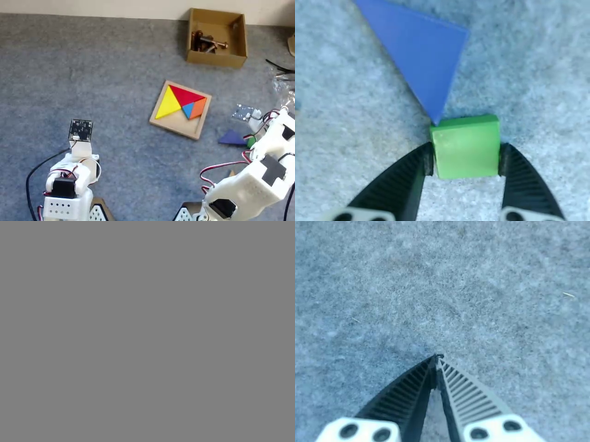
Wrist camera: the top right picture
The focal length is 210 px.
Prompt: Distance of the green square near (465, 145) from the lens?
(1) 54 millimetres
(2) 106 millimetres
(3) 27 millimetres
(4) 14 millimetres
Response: (2) 106 millimetres

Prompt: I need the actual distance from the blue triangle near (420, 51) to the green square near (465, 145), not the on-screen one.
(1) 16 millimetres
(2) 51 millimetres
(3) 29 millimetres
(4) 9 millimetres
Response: (2) 51 millimetres

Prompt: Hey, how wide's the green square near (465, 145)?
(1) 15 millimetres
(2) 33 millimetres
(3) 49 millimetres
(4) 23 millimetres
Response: (2) 33 millimetres

